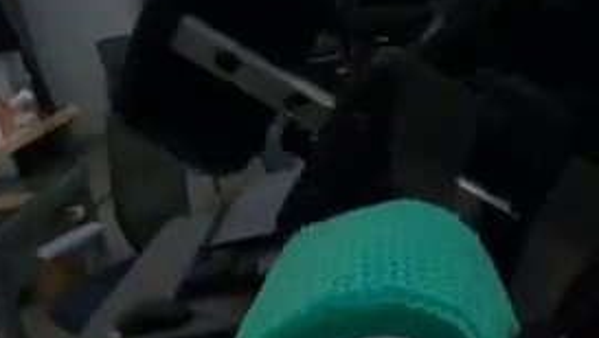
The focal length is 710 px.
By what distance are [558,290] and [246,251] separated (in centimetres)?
101.6

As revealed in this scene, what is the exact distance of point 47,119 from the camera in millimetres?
3199

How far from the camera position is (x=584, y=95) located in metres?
0.169

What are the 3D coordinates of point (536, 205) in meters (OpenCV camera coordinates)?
(0.055, 0.008, 0.160)

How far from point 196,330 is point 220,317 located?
0.135 ft

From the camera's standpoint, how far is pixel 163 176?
93.20 inches

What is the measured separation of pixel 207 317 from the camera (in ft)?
3.650

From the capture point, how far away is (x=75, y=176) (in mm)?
3299

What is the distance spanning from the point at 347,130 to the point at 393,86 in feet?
0.050

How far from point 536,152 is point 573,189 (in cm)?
1.3

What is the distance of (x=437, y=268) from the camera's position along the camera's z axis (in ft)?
0.316

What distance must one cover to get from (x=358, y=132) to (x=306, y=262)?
6.3cm

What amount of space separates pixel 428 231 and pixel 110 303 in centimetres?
118.3

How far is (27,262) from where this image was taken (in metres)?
2.765

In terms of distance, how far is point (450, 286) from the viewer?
0.305ft

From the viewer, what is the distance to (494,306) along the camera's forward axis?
0.326 ft

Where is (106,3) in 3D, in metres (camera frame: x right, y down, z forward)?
(-1.250, -1.075, 4.930)

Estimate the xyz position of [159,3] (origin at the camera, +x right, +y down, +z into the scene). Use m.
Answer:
(-0.031, -0.037, 0.168)
